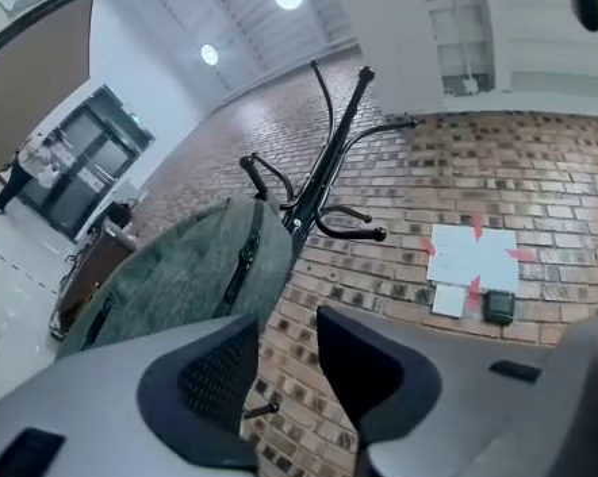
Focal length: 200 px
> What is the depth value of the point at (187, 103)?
368.8 cm
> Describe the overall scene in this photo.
A tilted wide-angle view shows an indoor space with a brick wall, a white ceiling with lights, and a black coat rack with a grey-green bag on it. White sheets with red tape-like marks around them are on the brick wall, near a small dark square object. A person stands near a dark-framed door on the left, and the gripper's grey and black fingers fill the bottom.
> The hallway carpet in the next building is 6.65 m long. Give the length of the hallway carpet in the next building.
The hallway carpet is 6.65 m long.
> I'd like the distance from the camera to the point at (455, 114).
85.8 cm
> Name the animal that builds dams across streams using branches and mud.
The beaver
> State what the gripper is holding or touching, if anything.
The gripper doesn't appear to be holding anything, as the gap between its fingers is empty.
